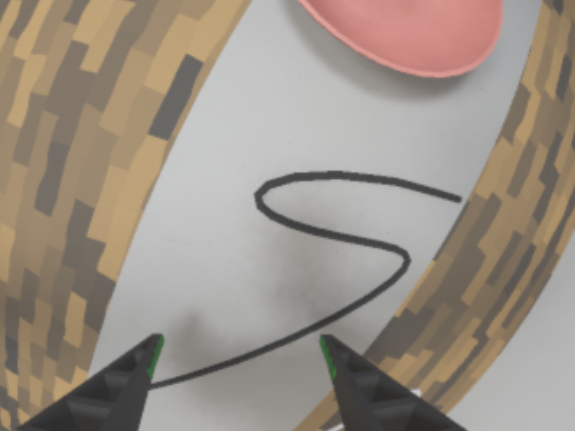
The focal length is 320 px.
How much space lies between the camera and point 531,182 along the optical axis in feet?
0.779

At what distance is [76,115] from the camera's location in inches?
6.98

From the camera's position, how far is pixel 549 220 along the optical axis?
252 mm

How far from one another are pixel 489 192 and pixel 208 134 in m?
0.229

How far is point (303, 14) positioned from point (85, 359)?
0.335 m

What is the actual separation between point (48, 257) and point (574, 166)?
513 mm

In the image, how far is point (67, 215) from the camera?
0.193 metres

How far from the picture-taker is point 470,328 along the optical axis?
0.880 feet

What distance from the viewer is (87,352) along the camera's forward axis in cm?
22.3

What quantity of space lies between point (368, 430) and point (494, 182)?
0.771 ft

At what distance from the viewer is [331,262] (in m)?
0.228

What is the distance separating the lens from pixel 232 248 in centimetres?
21.6

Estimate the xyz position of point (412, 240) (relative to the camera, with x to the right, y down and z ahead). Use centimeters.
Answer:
(9.8, 1.7, 23.3)

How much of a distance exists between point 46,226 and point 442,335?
1.181 ft

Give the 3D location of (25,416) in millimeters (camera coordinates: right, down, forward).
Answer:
(-324, 251, 237)

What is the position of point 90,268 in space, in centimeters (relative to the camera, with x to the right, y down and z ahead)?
(-15.0, 3.9, 20.5)

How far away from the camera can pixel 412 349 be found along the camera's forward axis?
0.263 m
